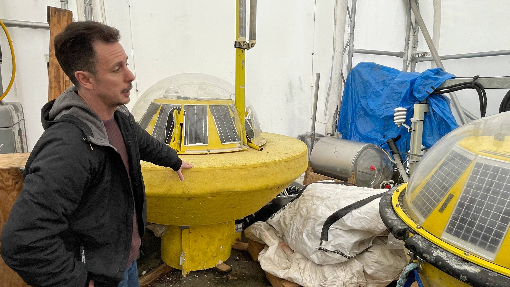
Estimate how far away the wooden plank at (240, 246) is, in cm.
273.2
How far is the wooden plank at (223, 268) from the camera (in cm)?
235.9
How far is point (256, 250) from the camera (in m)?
2.514
